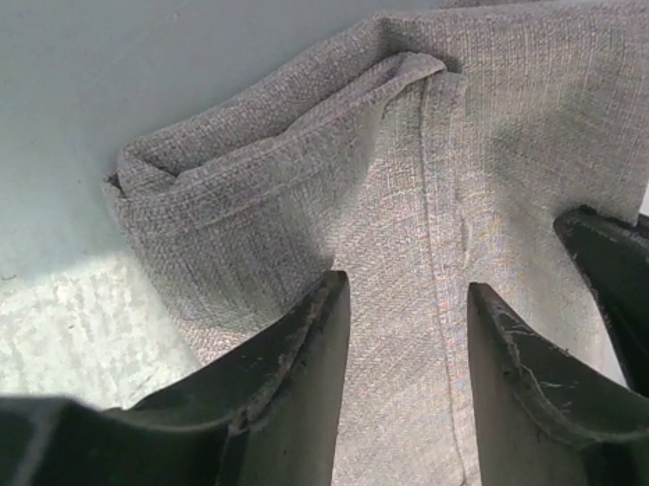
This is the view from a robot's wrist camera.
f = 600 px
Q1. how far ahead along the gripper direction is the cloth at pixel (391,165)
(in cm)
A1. 3.8

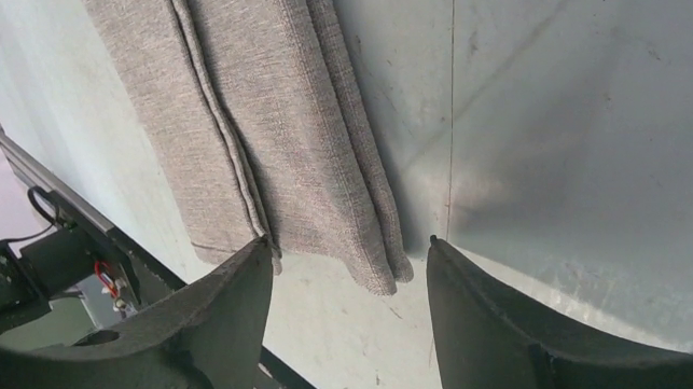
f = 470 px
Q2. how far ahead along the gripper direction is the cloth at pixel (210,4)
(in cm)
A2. 8.5

